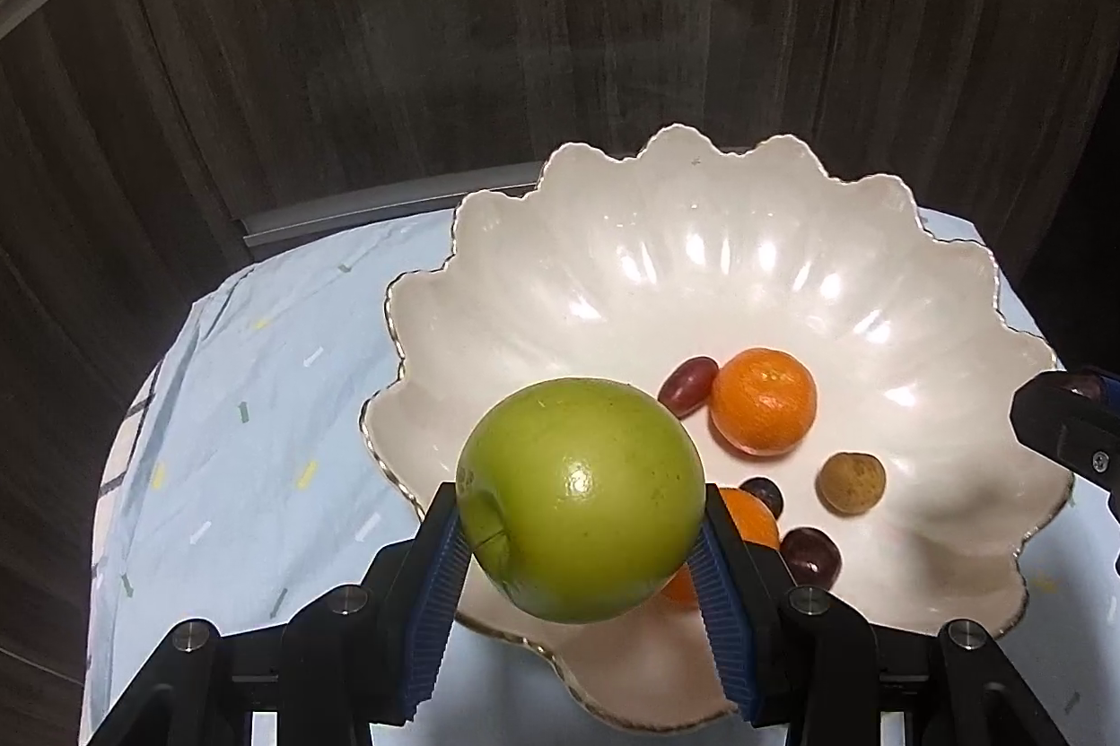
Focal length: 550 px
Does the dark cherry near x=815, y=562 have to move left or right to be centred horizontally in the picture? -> left
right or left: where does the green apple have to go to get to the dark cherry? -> right
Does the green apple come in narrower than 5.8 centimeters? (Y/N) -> Y
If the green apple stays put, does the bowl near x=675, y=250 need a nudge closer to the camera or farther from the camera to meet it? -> closer
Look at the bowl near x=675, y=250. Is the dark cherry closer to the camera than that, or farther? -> closer
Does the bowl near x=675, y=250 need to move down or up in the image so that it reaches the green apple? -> down
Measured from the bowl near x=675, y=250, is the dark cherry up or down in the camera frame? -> down
